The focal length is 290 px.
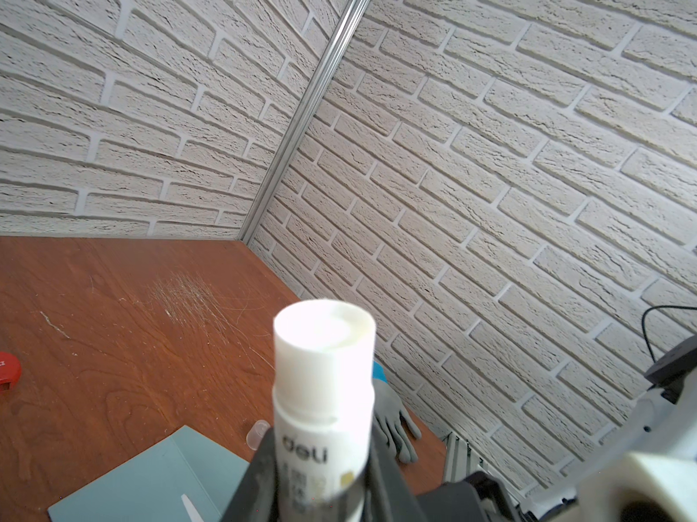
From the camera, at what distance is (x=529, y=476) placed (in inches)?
25.17

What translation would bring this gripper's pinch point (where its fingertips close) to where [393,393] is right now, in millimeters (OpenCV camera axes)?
(104, 217, 549)

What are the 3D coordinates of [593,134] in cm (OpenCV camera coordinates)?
(42.4, -20.6, 56.6)

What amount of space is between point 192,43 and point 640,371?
946 mm

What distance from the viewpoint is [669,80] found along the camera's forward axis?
528 millimetres

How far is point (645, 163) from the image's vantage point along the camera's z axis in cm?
54.3

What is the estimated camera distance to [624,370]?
22.37 inches

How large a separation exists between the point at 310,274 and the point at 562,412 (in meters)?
0.615

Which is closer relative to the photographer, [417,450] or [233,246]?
[417,450]

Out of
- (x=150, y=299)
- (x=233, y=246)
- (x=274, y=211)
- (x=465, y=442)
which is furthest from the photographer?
(x=274, y=211)

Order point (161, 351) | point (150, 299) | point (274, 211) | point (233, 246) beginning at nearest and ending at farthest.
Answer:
point (161, 351)
point (150, 299)
point (233, 246)
point (274, 211)

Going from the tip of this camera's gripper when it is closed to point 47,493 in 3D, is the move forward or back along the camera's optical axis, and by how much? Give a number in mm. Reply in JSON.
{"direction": "forward", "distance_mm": 133}

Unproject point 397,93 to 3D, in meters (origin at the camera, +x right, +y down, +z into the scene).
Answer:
(0.106, -0.357, 0.698)

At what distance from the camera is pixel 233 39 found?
0.549 metres

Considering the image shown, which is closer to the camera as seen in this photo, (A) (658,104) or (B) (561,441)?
(A) (658,104)

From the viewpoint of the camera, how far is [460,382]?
680 mm

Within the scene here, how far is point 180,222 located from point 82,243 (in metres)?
0.225

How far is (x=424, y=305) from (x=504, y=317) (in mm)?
160

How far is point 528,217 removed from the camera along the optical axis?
0.610m

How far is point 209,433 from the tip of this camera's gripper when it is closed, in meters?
0.345

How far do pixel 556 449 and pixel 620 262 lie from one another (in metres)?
0.358

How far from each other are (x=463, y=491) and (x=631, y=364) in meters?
0.619

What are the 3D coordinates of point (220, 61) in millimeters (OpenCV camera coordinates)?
(-246, -354, 551)

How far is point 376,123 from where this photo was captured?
2.363ft

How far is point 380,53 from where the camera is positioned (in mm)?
710

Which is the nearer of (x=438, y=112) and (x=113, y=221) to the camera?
(x=113, y=221)

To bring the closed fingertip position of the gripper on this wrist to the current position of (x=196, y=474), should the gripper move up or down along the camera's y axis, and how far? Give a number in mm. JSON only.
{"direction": "down", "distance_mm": 169}
